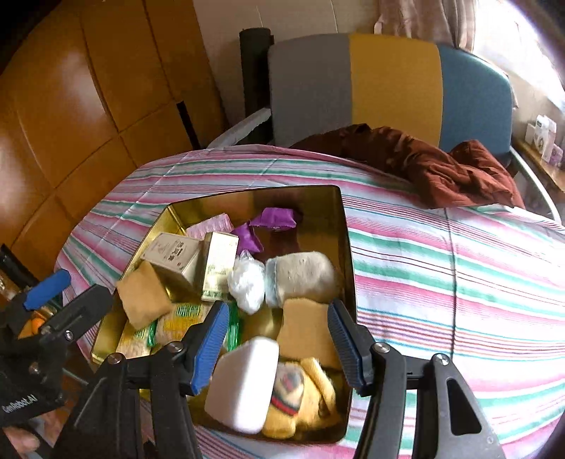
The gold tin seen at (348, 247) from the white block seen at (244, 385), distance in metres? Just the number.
0.151
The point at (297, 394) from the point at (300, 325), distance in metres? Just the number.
0.064
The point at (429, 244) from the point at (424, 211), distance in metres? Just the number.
0.070
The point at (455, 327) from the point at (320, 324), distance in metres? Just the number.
0.161
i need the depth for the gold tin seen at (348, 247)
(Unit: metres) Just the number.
0.198
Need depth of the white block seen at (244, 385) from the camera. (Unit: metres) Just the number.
0.097
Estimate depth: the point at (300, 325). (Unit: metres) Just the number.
0.173
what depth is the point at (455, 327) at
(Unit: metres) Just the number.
0.165
